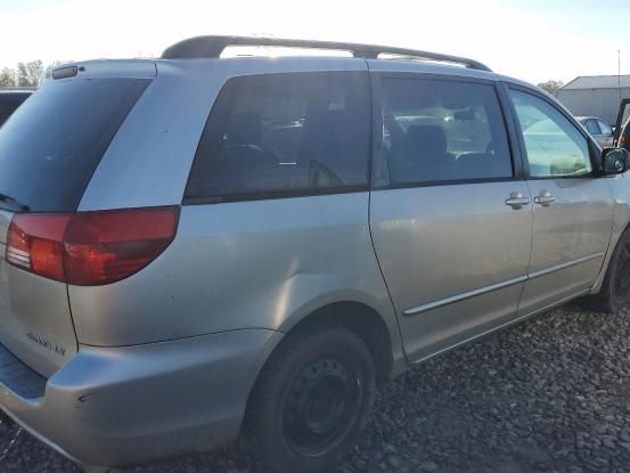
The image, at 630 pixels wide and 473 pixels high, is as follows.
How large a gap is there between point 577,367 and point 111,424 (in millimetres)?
3021

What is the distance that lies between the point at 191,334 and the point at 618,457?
2145 millimetres

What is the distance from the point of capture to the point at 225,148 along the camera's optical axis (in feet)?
7.44

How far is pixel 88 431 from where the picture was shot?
6.57 ft

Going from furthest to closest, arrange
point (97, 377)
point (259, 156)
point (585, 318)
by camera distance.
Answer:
1. point (585, 318)
2. point (259, 156)
3. point (97, 377)

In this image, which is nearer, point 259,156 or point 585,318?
point 259,156

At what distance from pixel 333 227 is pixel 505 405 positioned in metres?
1.65

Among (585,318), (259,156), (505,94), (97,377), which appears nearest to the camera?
(97,377)

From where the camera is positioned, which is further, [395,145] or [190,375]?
[395,145]

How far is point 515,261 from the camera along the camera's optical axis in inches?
137

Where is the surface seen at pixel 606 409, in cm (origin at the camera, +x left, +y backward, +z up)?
(-160, -335, -95)

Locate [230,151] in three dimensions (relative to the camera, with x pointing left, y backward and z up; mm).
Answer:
(316, -2281, 319)

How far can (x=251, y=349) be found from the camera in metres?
2.23

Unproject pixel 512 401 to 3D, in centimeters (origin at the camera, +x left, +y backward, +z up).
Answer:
(-110, -342, -93)

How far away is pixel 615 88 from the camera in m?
40.4

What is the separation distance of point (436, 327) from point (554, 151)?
5.44 feet

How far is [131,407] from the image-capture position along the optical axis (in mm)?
2012

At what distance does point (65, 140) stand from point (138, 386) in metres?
0.95

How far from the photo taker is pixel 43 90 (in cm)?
266

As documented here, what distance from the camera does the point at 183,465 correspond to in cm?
276

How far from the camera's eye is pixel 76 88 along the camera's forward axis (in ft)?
7.95

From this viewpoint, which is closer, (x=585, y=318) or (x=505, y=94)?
(x=505, y=94)

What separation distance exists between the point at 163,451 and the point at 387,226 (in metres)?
1.30
